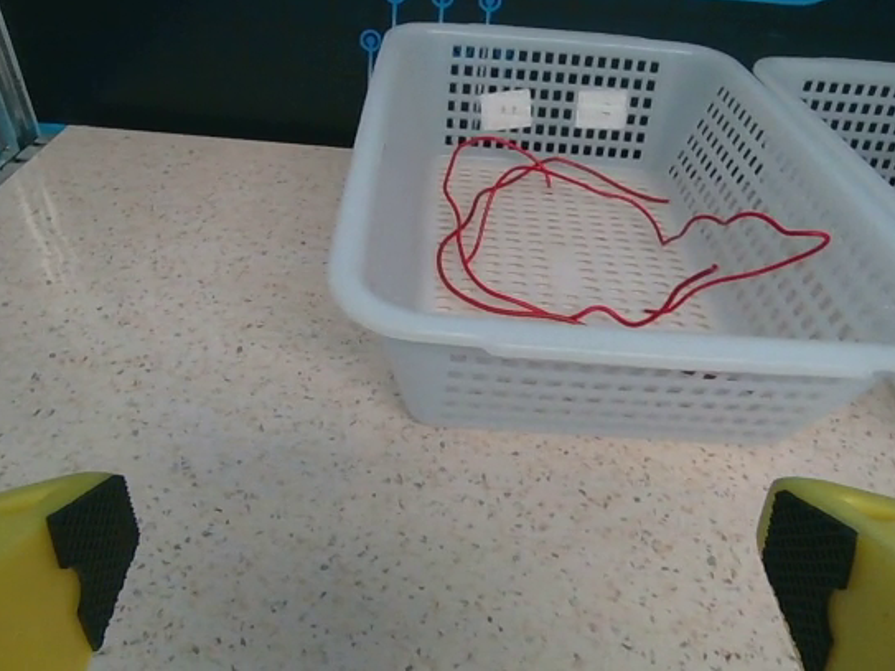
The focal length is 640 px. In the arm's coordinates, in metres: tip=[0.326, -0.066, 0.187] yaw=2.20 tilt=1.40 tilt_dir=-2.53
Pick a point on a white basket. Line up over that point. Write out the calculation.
White basket: pixel (772, 350)
Where the gripper would land: below the image
Gap right in the image ≈ 0.125 m
Gap up in the image ≈ 0.118 m
Image right, in the arm's axes = (cos(yaw), sin(yaw)) = (cos(2.20), sin(2.20)) = (-0.589, 0.808)
Image up, in the arm's axes = (-sin(yaw), cos(yaw)) = (-0.808, -0.589)
Move = gap right × image right + gap up × image up = 0.125 × (-0.589, 0.808) + 0.118 × (-0.808, -0.589) = (-0.169, 0.031) m
New position = tip + move = (0.326, -0.066) + (-0.169, 0.031) = (0.157, -0.035) m
Length of the move = √((-0.169)² + 0.031²) = 0.172 m
Lined up to begin with (within 0.02 m)? 0.172 ≥ 0.02, so no
